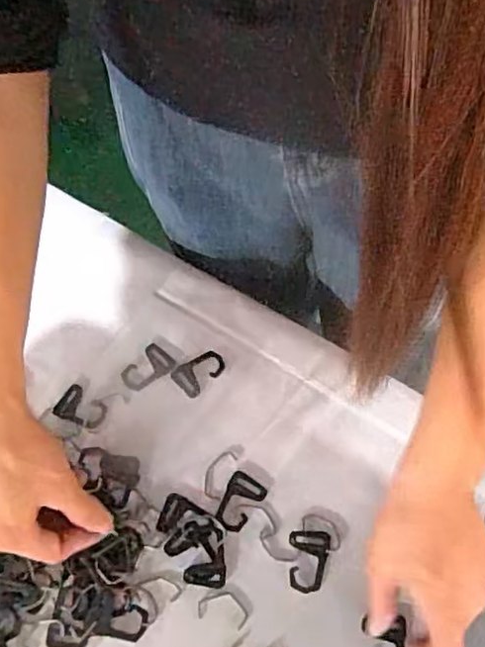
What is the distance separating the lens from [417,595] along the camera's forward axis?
0.345 m

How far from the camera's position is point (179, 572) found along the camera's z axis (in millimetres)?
444

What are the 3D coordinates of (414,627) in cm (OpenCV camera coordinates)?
(11.9, 21.0, 40.6)

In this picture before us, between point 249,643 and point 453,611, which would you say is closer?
point 453,611

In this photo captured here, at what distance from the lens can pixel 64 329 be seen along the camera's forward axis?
1.786 feet

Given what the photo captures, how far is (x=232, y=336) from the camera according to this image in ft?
1.719

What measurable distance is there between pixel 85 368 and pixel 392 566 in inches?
11.69

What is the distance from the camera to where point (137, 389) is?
50.9 centimetres

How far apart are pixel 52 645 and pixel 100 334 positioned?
0.240 m

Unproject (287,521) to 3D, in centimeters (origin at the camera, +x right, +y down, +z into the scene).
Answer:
(3.5, 14.9, 45.0)

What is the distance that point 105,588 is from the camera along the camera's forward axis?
1.452 ft

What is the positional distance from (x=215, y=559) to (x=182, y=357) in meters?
0.166

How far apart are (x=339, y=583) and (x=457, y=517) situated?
0.135 meters

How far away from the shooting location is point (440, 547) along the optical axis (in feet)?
1.093

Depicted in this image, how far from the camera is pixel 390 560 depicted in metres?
0.354

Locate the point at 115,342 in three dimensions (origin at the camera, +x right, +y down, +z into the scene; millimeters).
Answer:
(-107, 18, 528)

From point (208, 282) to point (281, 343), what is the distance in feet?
0.296

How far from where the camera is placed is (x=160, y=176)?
47.7cm

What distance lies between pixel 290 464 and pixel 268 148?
23.6 centimetres
